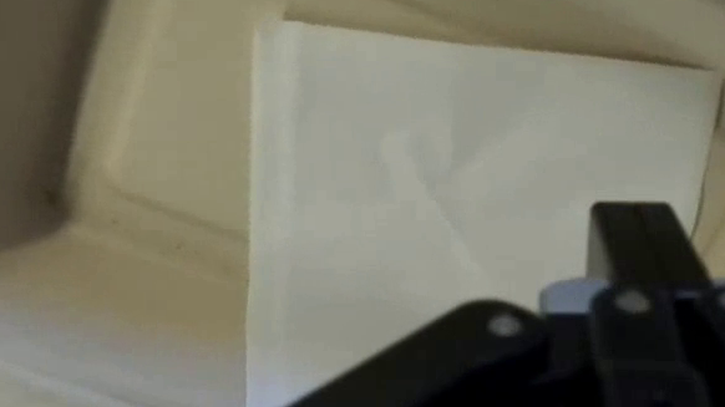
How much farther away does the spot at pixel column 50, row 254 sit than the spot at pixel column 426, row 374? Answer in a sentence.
The range offset of the spot at pixel column 50, row 254 beyond the spot at pixel column 426, row 374 is 6 in.
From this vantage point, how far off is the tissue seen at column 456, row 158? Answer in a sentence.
The scene depth at the tissue seen at column 456, row 158 is 10 in.
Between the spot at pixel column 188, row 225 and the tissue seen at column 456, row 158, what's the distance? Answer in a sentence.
The direct distance between the spot at pixel column 188, row 225 and the tissue seen at column 456, row 158 works out to 3 in.
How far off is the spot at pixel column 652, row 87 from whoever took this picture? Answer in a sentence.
In this image, the depth of the spot at pixel column 652, row 87 is roughly 9 in.
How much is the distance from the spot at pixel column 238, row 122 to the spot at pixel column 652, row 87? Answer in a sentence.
The spot at pixel column 238, row 122 and the spot at pixel column 652, row 87 are 4 in apart.
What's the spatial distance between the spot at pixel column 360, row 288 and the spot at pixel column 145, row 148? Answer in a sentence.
Measured point to point, the spot at pixel column 360, row 288 and the spot at pixel column 145, row 148 are 3 in apart.
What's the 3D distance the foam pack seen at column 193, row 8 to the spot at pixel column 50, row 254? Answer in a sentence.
As the crow flies, the foam pack seen at column 193, row 8 to the spot at pixel column 50, row 254 is 3 in.
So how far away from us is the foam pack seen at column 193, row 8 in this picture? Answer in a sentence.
The distance from the camera to the foam pack seen at column 193, row 8 comes out to 9 in.
